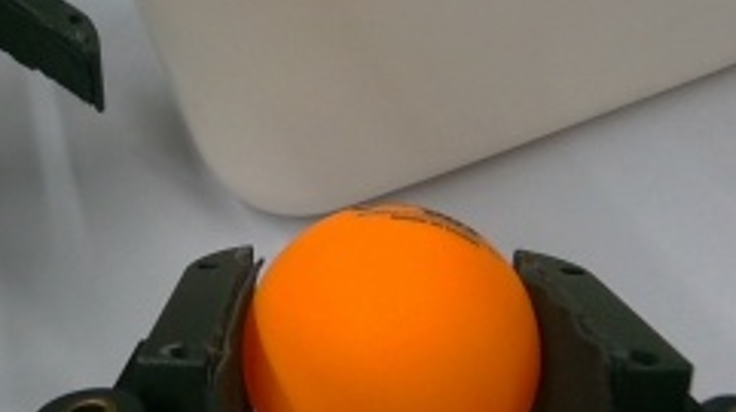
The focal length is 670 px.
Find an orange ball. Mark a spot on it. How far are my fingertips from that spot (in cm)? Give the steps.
Where the fingertips would meet: at (369, 288), depth ≈ 11.2 cm
Orange ball: at (392, 361), depth ≈ 6.5 cm
Ahead = object depth - fingertip depth = 6.5 - 11.2 = -4.7 cm
Right of the fingertips ≈ -0.1 cm
Down from the fingertips ≈ 0.4 cm
Total distance = √(ahead² + right² + down²) = √((-4.7)² + (-0.1)² + 0.4²) = 4.7 cm
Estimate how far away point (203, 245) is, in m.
0.21
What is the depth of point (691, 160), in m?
0.21
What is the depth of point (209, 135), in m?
0.18
